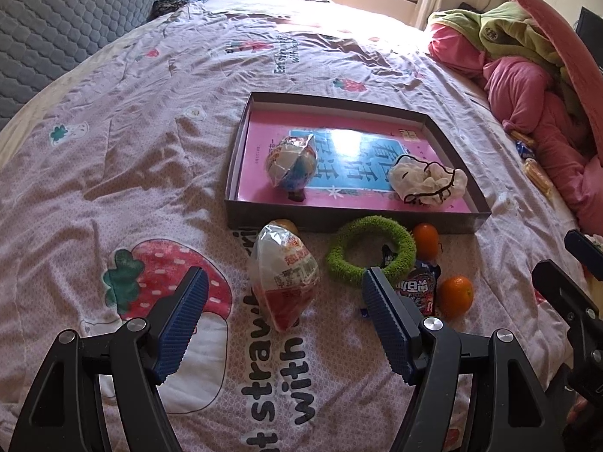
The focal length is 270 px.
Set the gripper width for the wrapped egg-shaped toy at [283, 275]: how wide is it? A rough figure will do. 5cm
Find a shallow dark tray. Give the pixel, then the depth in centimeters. [347, 217], 24cm
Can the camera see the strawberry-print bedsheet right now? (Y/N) Y
